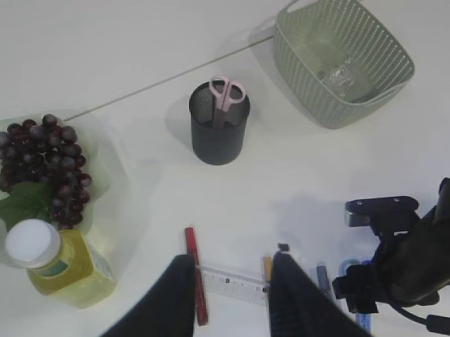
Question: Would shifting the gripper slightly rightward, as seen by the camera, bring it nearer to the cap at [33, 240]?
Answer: No

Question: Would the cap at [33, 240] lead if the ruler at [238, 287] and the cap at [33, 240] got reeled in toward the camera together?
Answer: Yes

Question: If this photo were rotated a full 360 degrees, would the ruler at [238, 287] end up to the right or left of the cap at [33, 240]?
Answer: Right

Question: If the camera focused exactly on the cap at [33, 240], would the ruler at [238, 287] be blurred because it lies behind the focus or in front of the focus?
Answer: Behind the focus

